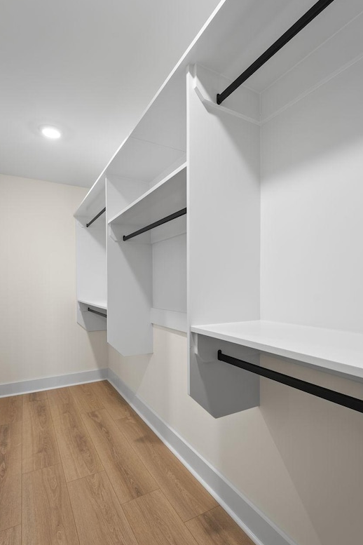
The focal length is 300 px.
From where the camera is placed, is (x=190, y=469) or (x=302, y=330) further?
(x=190, y=469)

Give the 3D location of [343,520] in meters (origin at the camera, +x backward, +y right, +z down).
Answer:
(-0.91, 0.50, 0.76)

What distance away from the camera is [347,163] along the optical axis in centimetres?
90

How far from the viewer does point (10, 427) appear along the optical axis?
2447 millimetres

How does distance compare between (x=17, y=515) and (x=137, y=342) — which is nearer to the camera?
(x=17, y=515)

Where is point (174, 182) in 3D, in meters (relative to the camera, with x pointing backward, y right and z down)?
(-1.24, -0.03, -0.36)

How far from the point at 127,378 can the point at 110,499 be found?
52.2 inches

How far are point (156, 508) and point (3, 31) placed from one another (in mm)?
2309

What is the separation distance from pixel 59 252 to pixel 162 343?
73.2 inches

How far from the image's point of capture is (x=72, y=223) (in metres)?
3.43

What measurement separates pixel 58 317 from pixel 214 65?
2.99 metres

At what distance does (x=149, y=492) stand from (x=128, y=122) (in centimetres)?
226

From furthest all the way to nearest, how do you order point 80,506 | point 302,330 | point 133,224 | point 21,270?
point 21,270 → point 133,224 → point 80,506 → point 302,330

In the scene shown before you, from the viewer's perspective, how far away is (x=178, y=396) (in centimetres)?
196

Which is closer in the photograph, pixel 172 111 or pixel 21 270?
pixel 172 111

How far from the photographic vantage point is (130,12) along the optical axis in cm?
124

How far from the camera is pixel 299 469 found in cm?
106

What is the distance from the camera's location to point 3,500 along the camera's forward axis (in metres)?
1.62

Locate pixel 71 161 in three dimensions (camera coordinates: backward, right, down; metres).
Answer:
(-2.74, -0.97, -0.98)

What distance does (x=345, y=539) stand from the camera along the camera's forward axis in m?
0.91

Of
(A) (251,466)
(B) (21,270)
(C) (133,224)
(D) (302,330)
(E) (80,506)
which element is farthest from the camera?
(B) (21,270)

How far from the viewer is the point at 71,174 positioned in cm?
306

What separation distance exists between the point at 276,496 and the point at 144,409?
147cm
